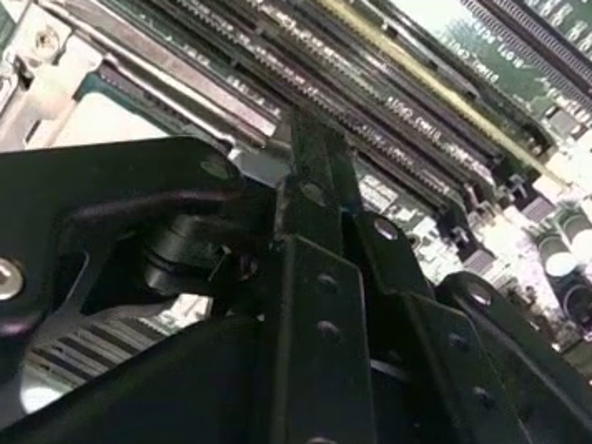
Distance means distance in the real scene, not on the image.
- the point at <10, 65> → the point at <9, 15> length: 0.013 m
- viewer distance to the point at <12, 93>: 0.166 m
- closest between the point at <10, 49> and the point at <504, 270>: The point at <10, 49>
- depth of the point at <236, 325>: 0.087 m
